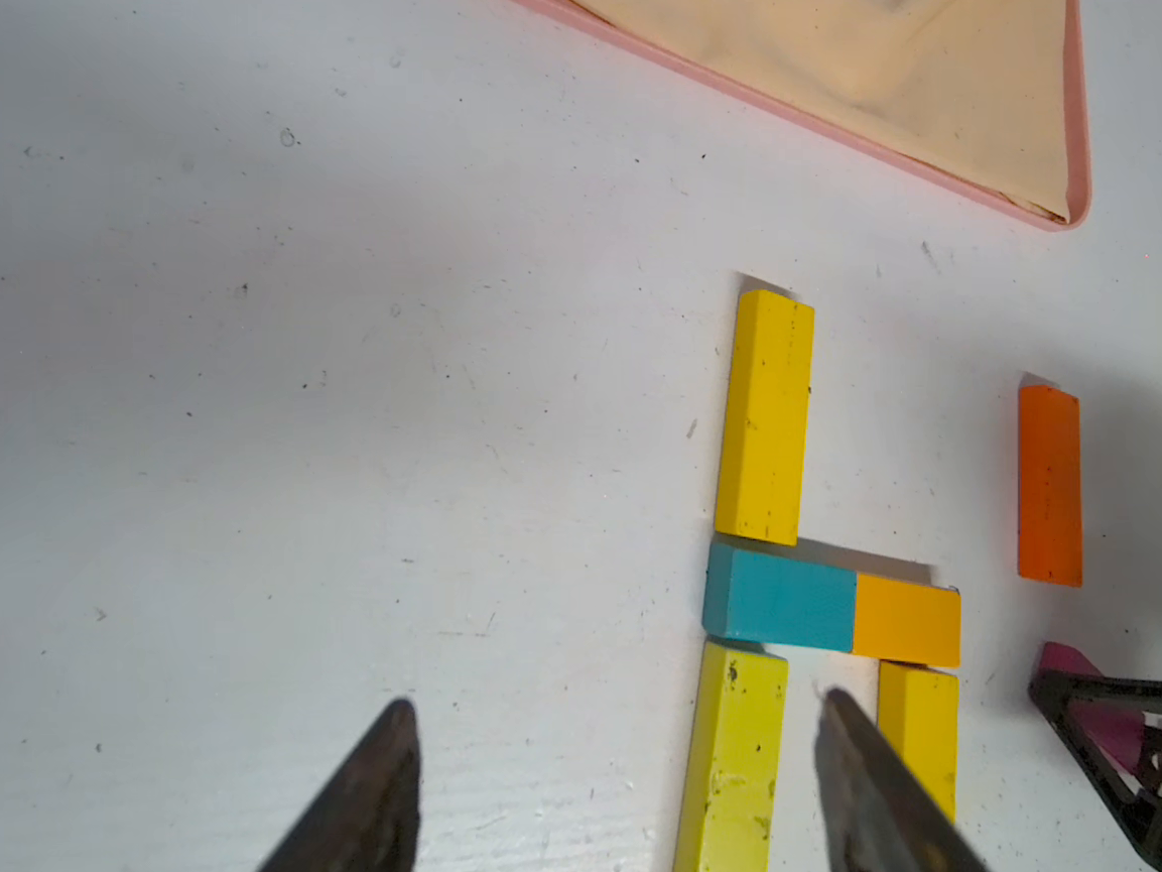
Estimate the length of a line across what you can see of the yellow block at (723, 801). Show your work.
Actual size ≈ 3.2 cm
Edges: (683, 797), (773, 808)
Apparent size = √((773 − 683)² + (808 − 797)²) = 91 px
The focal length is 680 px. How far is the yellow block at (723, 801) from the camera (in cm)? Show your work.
Depth = focal length × actual size ÷ apparent size = 680 × 3.2 ÷ 91 = 23.9 cm
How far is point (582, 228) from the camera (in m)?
0.254
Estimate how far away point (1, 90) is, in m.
0.182
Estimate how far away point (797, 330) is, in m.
0.274
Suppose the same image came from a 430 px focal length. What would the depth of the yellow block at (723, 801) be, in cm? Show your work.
Depth = focal length × actual size ÷ apparent size = 430 × 3.2 ÷ 91 = 15.1 cm
